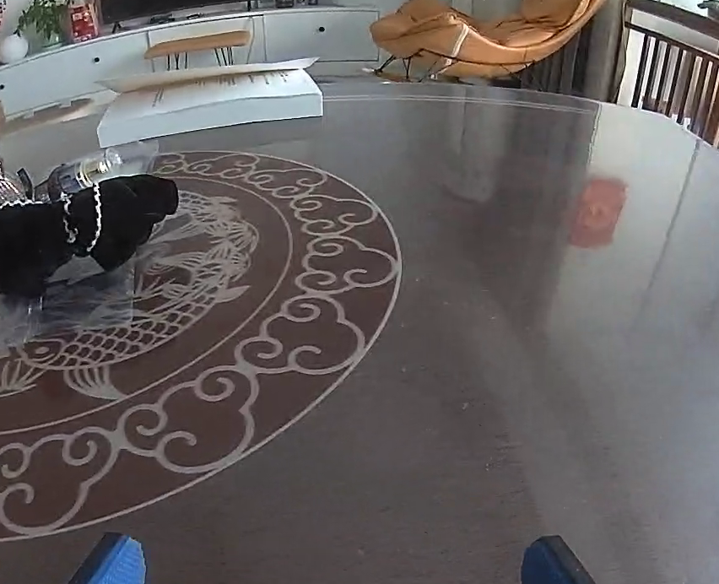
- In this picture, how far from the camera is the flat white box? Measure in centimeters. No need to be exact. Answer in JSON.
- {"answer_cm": 44}
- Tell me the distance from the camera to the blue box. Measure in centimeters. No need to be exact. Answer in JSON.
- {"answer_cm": null}
